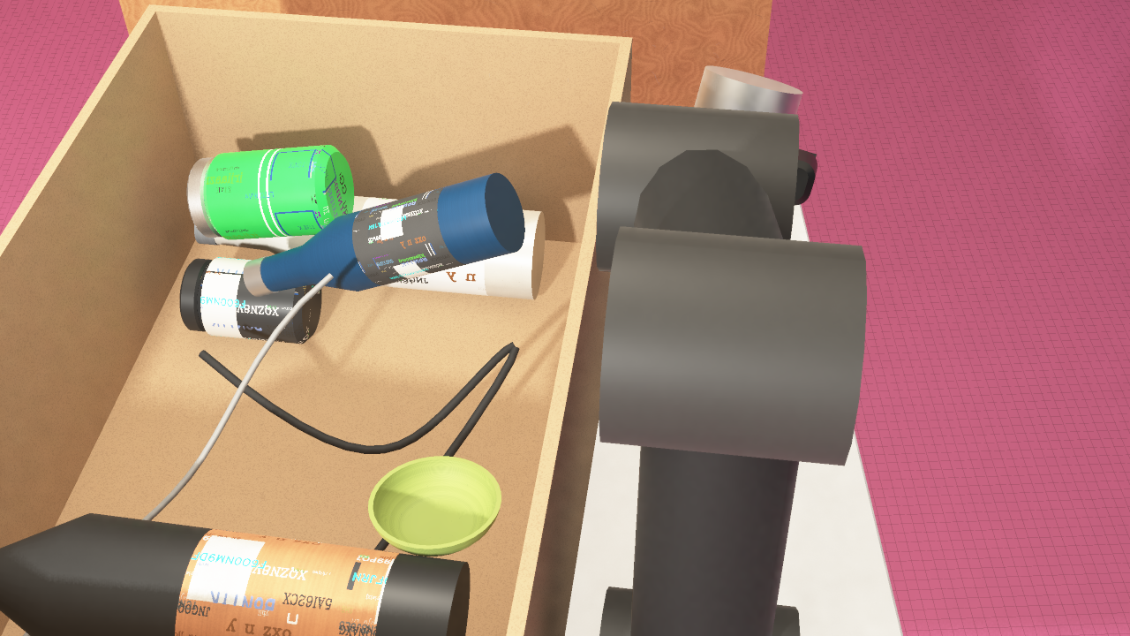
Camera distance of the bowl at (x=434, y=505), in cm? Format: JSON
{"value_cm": 84.7}

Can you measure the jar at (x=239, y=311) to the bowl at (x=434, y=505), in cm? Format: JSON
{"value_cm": 32.8}

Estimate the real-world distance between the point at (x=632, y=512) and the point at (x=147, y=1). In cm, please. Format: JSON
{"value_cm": 79.1}

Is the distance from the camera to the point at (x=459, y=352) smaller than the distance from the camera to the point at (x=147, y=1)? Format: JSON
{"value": true}

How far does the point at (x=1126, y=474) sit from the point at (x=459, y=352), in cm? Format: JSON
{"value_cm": 108.9}

